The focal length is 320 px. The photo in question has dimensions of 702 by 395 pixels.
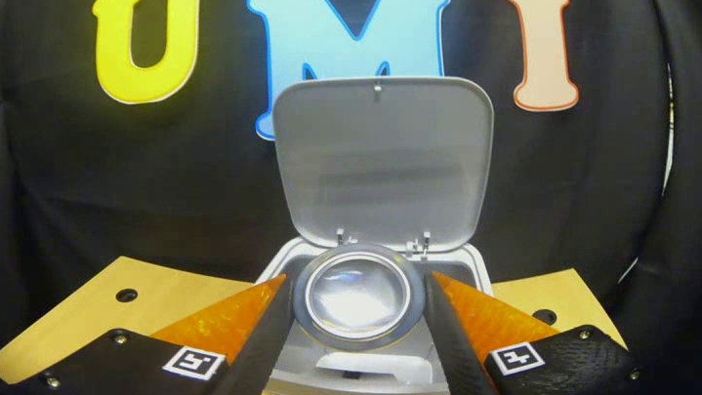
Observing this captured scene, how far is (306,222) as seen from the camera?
0.30 meters

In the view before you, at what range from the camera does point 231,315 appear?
0.11 m

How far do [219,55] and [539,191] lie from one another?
65.2 cm

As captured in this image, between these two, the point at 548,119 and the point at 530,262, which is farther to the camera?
the point at 530,262

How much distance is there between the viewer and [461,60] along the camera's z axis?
0.43 m

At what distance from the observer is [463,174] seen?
233 mm

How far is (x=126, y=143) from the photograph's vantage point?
0.49 m

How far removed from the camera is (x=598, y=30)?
0.39 m

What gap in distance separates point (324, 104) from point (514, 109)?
40.9cm

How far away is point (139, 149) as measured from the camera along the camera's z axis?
1.626 ft

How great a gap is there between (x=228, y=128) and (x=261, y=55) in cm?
14.7

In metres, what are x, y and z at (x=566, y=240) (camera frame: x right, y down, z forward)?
(0.482, 0.134, 0.583)

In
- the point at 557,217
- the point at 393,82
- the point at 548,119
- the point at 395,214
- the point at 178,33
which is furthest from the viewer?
the point at 557,217

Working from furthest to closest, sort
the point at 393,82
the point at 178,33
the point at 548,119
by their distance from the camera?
1. the point at 548,119
2. the point at 178,33
3. the point at 393,82

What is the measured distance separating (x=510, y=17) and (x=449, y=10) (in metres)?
0.12

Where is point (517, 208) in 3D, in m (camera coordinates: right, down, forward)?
(0.325, 0.035, 0.552)

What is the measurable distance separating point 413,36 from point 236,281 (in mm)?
603

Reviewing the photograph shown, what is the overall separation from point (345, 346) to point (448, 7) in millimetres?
519

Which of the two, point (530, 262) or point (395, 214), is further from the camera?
point (530, 262)

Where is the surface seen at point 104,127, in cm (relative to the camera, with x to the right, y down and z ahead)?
(-50.8, -13.3, 47.7)

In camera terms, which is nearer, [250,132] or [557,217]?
[250,132]

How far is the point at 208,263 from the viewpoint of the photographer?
1.976 ft

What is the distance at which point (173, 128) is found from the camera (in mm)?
478
